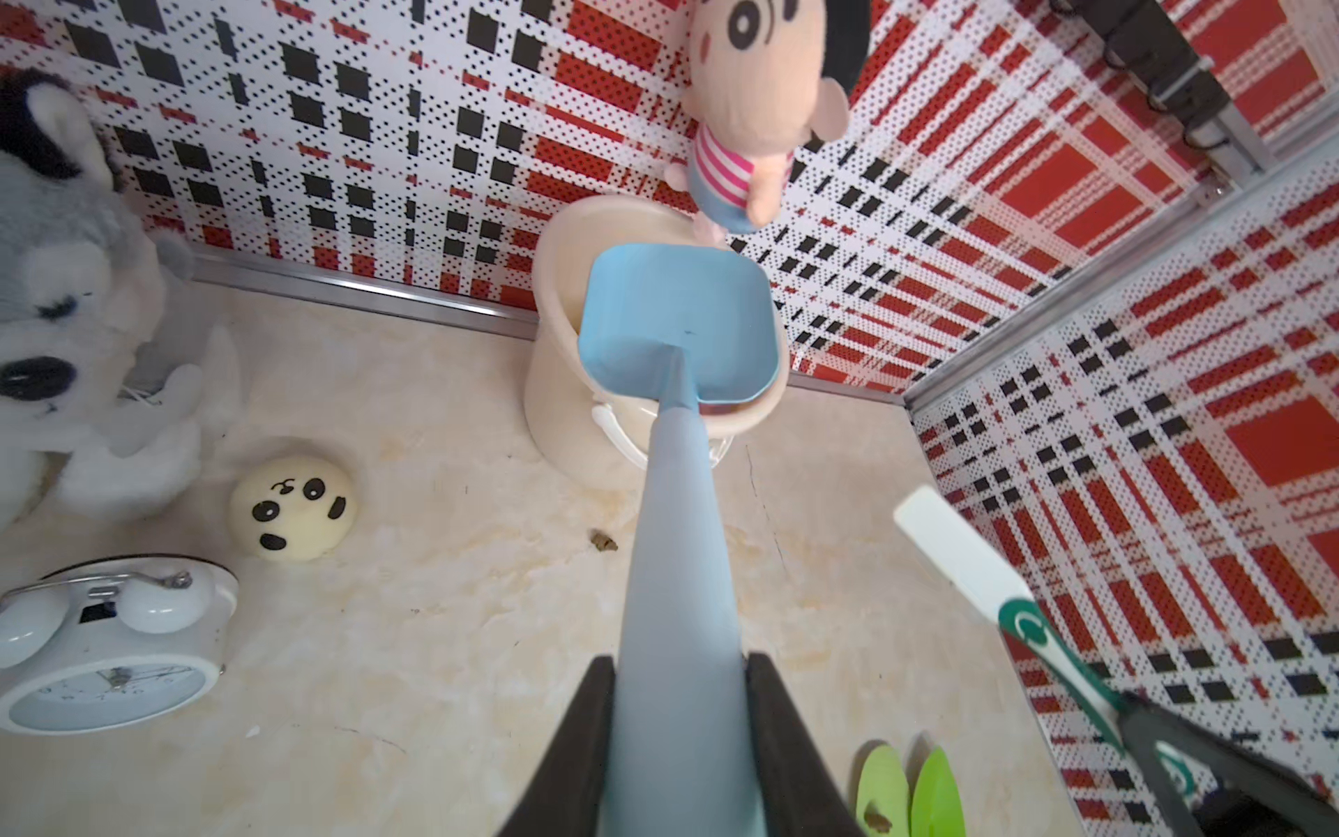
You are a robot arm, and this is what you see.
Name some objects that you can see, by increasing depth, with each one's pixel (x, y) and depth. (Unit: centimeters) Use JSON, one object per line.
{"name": "cartoon boy plush toy", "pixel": [766, 75], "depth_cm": 26.5}
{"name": "yellow panda ball", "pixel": [291, 508], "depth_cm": 30.8}
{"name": "green plastic object", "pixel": [881, 810], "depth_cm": 43.6}

